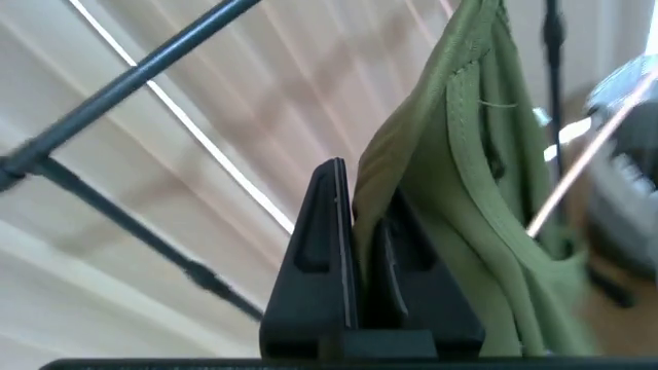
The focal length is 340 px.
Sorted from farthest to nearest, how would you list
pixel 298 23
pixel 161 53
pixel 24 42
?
pixel 298 23, pixel 24 42, pixel 161 53

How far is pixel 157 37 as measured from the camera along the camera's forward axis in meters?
0.588

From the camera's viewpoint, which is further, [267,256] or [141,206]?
[267,256]

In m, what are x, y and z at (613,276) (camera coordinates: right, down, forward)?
(0.831, 0.268, 0.961)

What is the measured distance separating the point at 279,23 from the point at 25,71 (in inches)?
17.27

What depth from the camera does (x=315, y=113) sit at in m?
0.803

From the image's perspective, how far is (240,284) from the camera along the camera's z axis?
100.1 centimetres

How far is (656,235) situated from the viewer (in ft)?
2.430

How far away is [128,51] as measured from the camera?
57.9 centimetres

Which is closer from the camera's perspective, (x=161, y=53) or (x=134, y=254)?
(x=161, y=53)

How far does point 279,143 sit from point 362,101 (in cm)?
23.3

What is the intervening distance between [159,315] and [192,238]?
291mm

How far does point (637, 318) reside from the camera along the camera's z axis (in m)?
0.885

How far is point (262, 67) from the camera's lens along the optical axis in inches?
27.37

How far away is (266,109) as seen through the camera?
2.459 feet

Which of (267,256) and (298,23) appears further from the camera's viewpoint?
(267,256)

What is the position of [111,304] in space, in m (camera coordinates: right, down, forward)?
(-0.566, 0.315, 0.868)

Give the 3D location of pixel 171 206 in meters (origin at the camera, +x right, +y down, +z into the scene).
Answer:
(-0.366, 0.050, 0.782)

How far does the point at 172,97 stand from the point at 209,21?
0.345m

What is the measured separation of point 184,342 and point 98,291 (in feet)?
1.135

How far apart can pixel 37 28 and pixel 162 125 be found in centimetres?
23.6

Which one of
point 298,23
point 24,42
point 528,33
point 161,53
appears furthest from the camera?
point 528,33

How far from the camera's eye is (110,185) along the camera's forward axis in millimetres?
700
